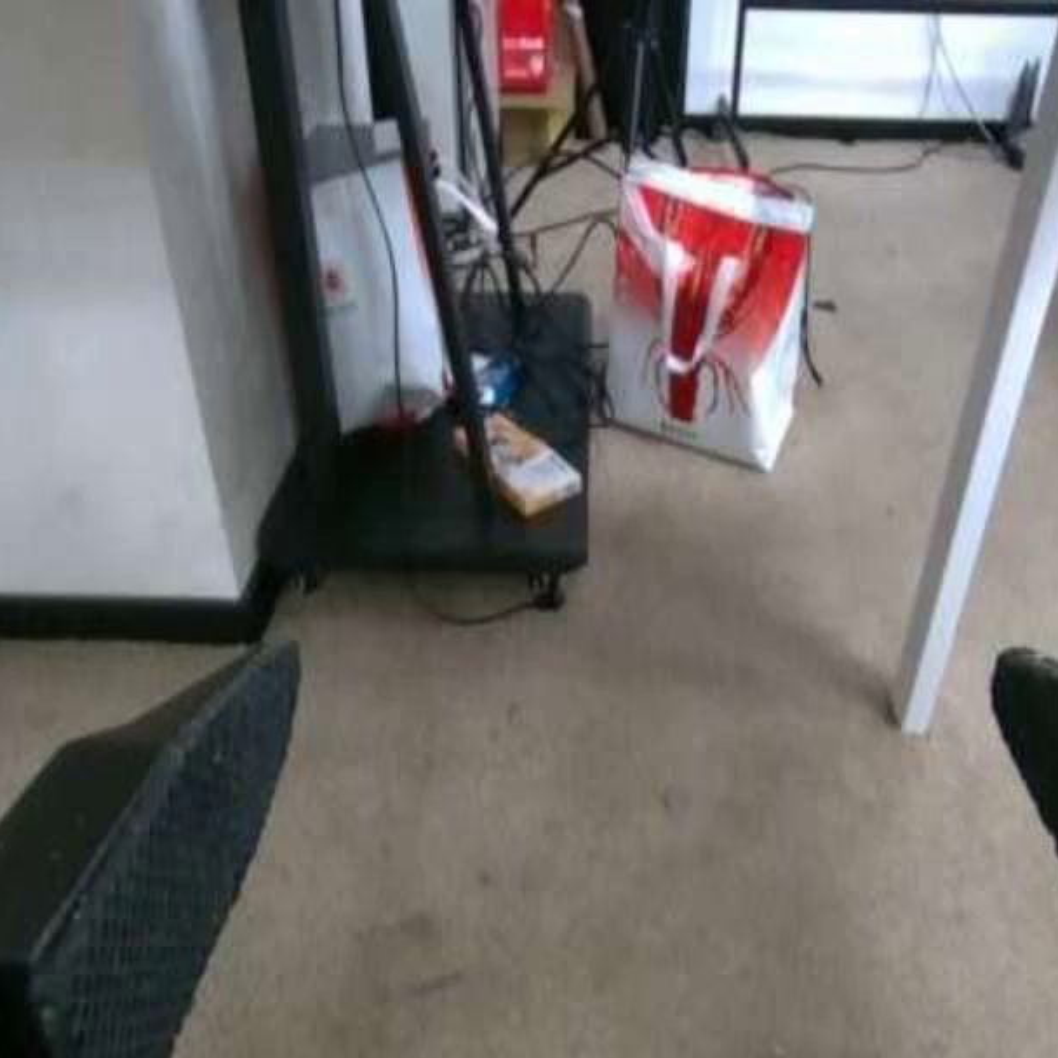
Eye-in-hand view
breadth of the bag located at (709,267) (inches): 10.9
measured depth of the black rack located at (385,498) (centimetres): 109.2
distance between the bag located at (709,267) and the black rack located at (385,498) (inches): 20.5
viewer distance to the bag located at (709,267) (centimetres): 119.9
